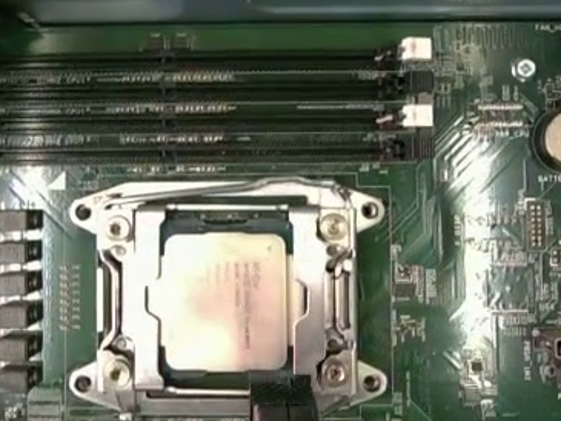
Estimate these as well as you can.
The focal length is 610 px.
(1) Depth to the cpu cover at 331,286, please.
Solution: 19.6 cm
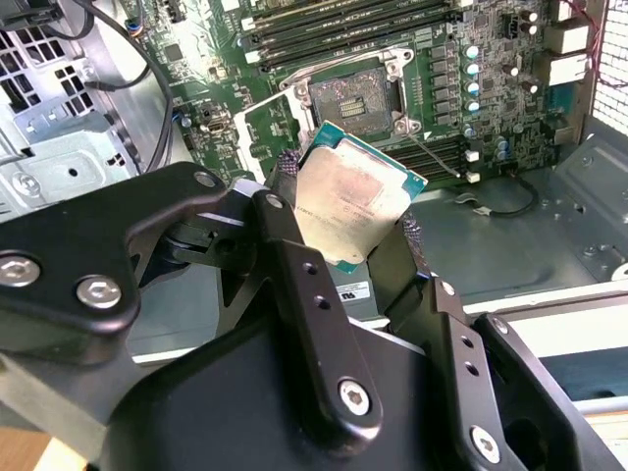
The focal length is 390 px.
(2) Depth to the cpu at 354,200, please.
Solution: 14.3 cm
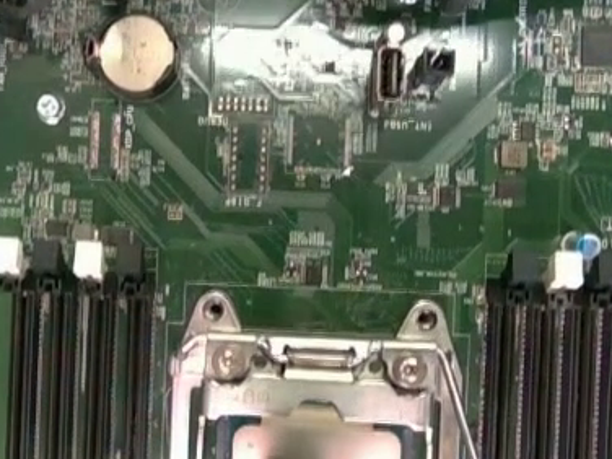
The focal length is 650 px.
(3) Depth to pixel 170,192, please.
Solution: 17.1 cm
